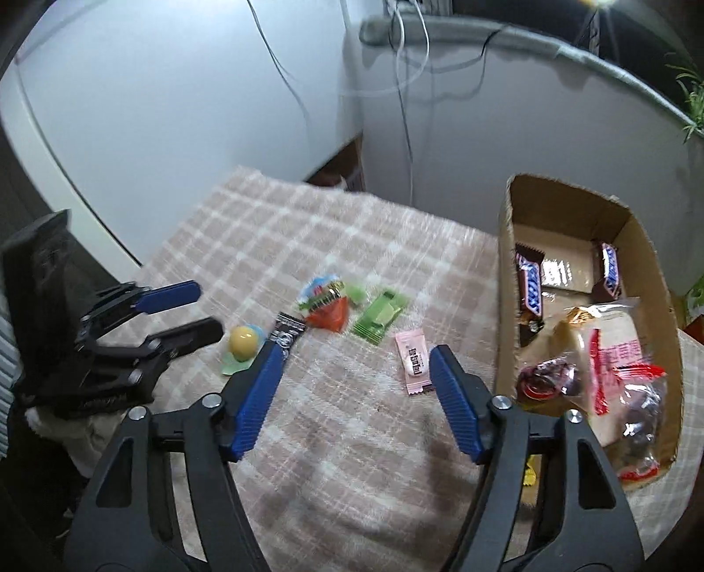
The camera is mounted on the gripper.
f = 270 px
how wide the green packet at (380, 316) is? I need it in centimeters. ~2.3 cm
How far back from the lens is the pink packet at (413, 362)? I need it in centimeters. ~18.1 cm
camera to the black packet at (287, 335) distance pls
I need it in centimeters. ~20.3 cm
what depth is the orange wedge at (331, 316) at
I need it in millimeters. ~204 mm
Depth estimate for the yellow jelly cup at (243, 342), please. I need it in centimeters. ~19.6 cm
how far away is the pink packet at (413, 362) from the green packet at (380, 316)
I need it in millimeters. ~45 mm
